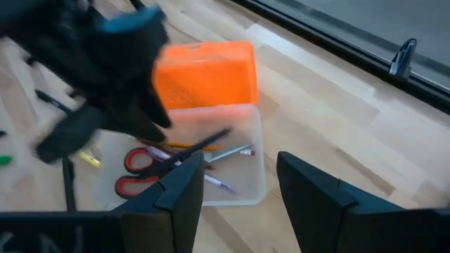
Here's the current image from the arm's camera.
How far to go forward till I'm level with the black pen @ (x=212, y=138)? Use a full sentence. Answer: The approach depth from the fingertips to the black pen @ (x=212, y=138) is about 21.4 cm.
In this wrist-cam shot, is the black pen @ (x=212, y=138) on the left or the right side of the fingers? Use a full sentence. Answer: The side of the gripper that the black pen @ (x=212, y=138) is on is the left.
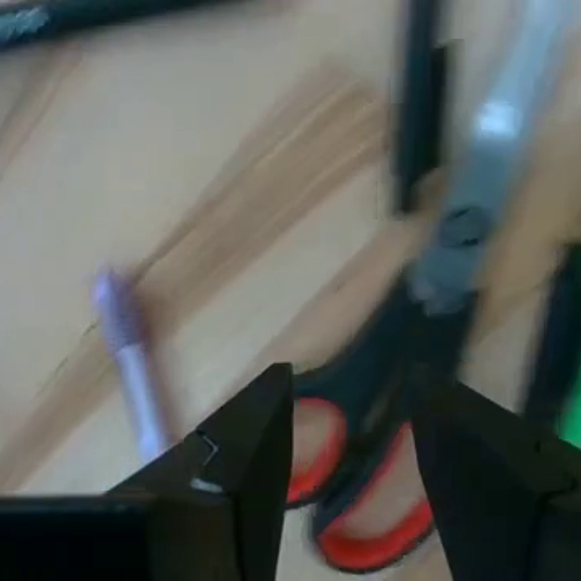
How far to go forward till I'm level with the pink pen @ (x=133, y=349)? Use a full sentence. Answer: The approach depth from the fingertips to the pink pen @ (x=133, y=349) is about 6.0 cm.
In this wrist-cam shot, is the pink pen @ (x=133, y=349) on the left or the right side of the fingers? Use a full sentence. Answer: The side of the gripper that the pink pen @ (x=133, y=349) is on is the left.
